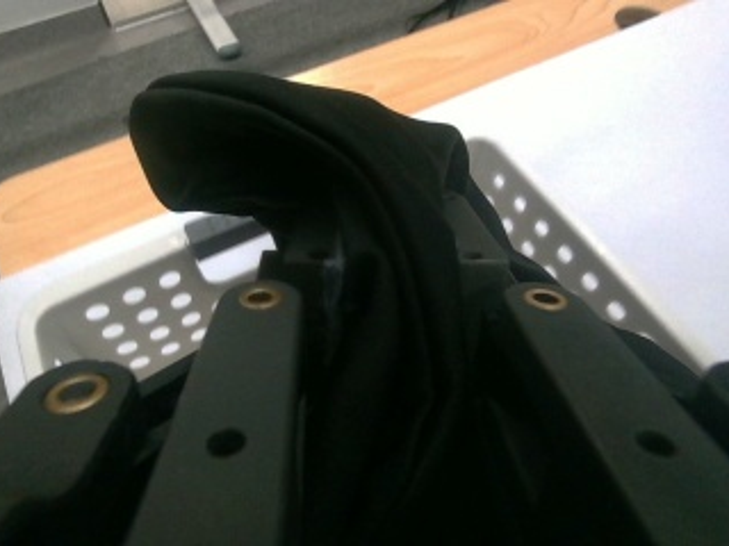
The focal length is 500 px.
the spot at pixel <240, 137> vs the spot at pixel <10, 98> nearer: spot at pixel <240, 137>
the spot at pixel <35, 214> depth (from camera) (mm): 317
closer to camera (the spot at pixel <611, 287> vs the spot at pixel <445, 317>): spot at pixel <445, 317>
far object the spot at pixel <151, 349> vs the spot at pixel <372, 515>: spot at pixel <151, 349>
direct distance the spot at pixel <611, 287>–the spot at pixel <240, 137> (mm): 156
